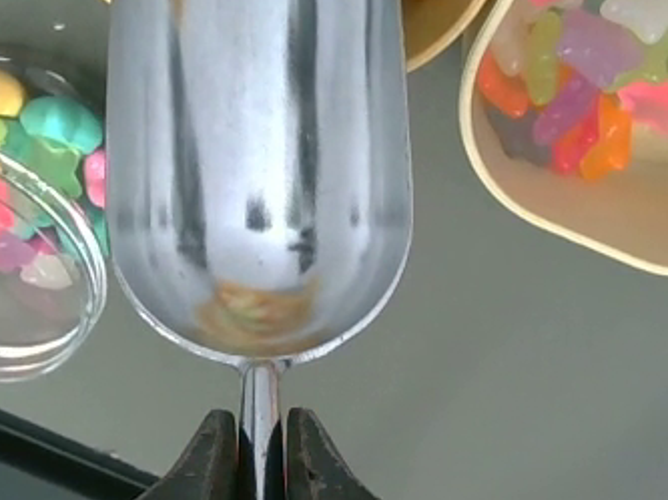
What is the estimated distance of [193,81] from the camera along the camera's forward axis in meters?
0.11

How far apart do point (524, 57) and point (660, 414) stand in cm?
16.9

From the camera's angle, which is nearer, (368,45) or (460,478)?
(368,45)

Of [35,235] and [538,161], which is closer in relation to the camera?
[538,161]

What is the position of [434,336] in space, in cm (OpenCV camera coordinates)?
(3.6, 3.2, 28.9)

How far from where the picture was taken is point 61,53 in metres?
0.24

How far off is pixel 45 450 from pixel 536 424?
9.14 inches

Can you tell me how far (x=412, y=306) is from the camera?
282mm

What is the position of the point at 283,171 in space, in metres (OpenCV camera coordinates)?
(-0.007, -0.011, 0.113)

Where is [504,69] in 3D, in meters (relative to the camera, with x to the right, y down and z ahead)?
(0.042, -0.044, 0.200)

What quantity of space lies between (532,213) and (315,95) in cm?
10.2

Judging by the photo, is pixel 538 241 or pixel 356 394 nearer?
pixel 538 241

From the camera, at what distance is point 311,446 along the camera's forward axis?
11.6 cm

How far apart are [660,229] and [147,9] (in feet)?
0.50

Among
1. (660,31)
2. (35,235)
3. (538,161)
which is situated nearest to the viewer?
(660,31)

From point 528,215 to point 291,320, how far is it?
101 mm

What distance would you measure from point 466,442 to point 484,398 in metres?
0.03

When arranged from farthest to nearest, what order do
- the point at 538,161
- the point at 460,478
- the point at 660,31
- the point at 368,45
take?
the point at 460,478
the point at 538,161
the point at 660,31
the point at 368,45

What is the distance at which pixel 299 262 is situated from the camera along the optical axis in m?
0.11

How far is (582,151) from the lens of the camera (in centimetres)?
21.1

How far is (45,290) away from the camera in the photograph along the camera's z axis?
0.26 metres

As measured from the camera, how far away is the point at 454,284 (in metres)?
0.27

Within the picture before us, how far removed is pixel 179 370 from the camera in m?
0.32
